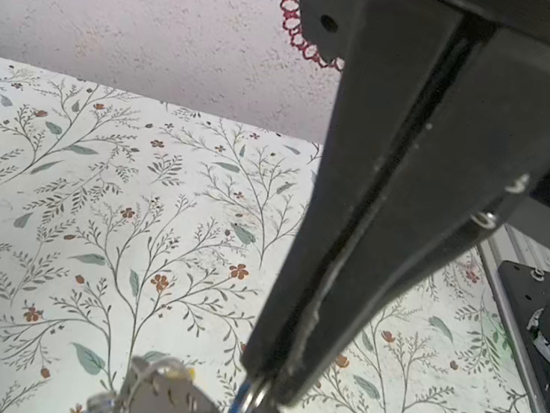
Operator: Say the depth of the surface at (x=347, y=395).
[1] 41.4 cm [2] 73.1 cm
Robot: 1
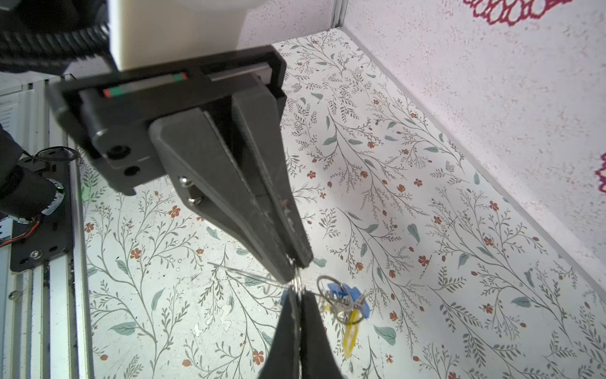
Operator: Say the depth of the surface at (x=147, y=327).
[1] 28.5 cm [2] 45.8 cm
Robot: 1
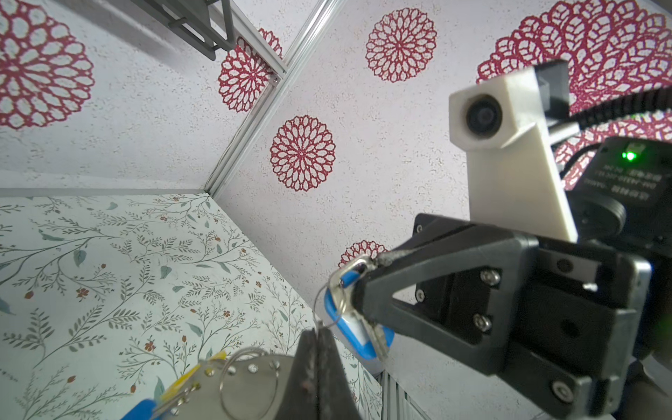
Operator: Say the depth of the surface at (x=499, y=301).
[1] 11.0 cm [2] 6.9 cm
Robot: 1
